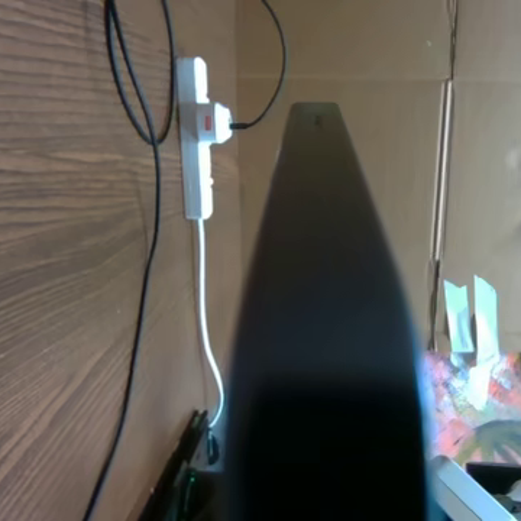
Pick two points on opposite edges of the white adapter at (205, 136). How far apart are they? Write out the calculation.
Real span ≈ 19.8 cm
Edges: (200, 58), (211, 212)
Apparent span = √((211 − 200)² + (212 − 58)²) = 154 px
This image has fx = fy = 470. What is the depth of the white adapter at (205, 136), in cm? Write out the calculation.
Depth = focal length × real span / apparent span = 470 × 19.8 / 154 = 60.4 cm
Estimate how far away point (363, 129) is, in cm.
98.9
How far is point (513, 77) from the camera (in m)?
0.964
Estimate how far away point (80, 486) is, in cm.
36.8
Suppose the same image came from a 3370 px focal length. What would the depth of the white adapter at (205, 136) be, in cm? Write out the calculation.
Depth = focal length × real span / apparent span = 3370 × 19.8 / 154 = 433.3 cm
